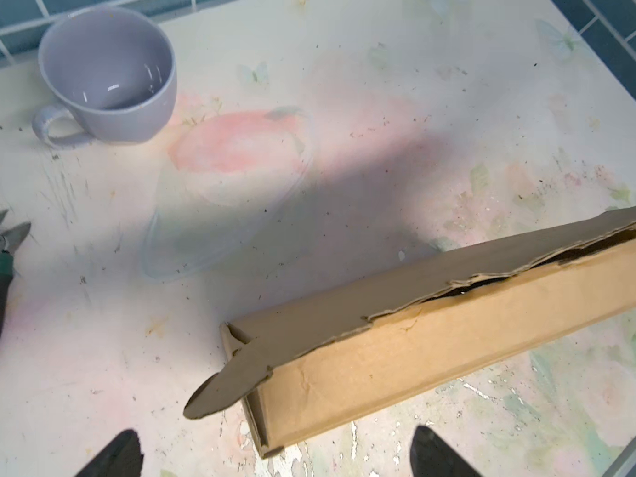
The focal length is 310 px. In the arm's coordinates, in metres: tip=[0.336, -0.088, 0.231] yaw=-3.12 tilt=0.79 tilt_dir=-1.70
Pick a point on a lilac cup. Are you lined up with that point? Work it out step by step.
Lilac cup: at (107, 75)
Going straight down, the gripper lands at: (233, 392)
Error right in the picture ≈ -0.147 m
Error up in the picture ≈ 0.300 m
Picture right, in the arm's axes = (cos(yaw), sin(yaw)) = (cos(-3.12), sin(-3.12)) = (-1.000, -0.022)
Picture up, in the arm's axes = (-sin(yaw), cos(yaw)) = (0.022, -1.000)
Move = error right * picture right + error up * picture up = -0.147 * (-1.000, -0.022) + 0.300 * (0.022, -1.000) = (0.154, -0.297) m
Target = tip + move = (0.336, -0.088) + (0.154, -0.297) = (0.490, -0.385) m
Distance to move = sqrt(0.154^2 + (-0.297)^2) = 0.335 m
Lined up (within 0.02 m)? 0.335 >= 0.02, so no
